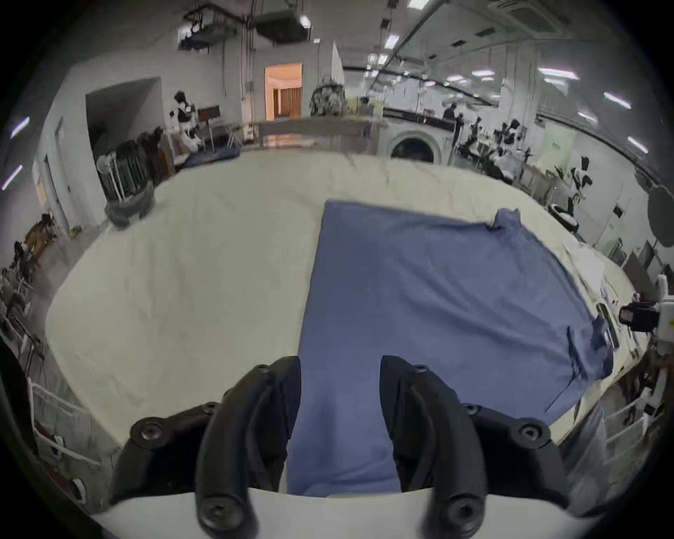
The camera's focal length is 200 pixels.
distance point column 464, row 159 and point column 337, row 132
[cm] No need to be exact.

588 cm.

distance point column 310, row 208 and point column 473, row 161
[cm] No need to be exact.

685 cm.

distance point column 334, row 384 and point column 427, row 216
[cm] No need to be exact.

40 cm.

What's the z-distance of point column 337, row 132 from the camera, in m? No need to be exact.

1.17 m.

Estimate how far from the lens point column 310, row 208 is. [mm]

420 mm.

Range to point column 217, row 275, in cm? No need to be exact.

28 cm.

